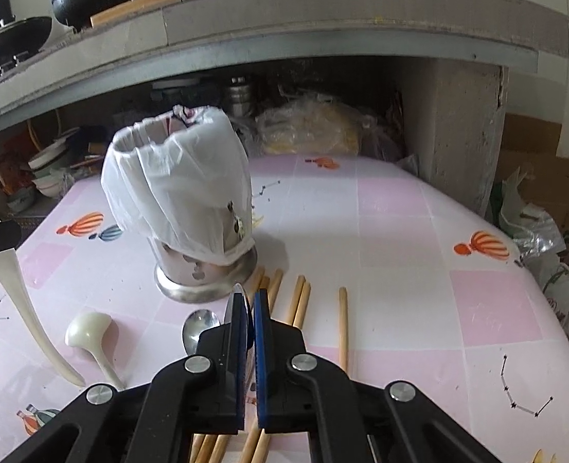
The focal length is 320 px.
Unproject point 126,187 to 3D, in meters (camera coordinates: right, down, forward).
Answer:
(-0.129, -0.036, 0.237)

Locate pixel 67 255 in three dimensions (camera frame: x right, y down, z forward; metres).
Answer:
(-0.318, 0.038, 0.387)

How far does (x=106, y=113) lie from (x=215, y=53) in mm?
858

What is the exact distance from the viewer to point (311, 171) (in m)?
0.51

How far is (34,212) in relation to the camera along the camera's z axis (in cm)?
75.1

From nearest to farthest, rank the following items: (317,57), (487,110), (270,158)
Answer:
(487,110), (270,158), (317,57)

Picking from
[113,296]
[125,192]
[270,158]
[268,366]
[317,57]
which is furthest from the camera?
[317,57]

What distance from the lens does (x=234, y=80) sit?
814mm

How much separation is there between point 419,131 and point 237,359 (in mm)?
569

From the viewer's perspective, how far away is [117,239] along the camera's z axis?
40.8 centimetres

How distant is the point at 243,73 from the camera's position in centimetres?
82.7

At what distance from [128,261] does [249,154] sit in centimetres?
38.1

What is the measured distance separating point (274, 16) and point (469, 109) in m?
0.32

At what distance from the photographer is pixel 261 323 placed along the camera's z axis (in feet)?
0.34

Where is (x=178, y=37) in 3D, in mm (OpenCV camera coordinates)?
(-135, -262, 351)

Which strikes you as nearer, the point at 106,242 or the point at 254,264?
the point at 254,264

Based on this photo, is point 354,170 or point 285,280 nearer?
point 285,280

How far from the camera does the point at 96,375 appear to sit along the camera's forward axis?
0.771ft

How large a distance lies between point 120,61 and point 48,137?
953mm

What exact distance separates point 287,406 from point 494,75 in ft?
1.71

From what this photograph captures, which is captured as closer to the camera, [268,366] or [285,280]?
[268,366]

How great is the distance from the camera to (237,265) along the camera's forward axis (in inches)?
13.04

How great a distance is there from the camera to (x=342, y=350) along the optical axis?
0.815 ft
